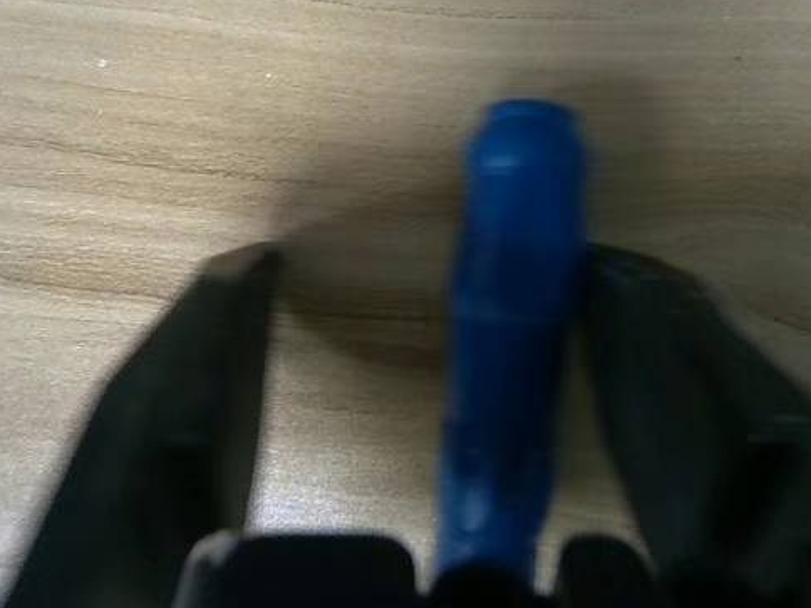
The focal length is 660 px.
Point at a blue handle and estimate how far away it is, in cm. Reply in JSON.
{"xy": [513, 325], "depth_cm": 8.8}
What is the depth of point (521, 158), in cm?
9.0
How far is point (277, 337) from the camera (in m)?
0.107
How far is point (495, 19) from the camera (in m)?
0.110
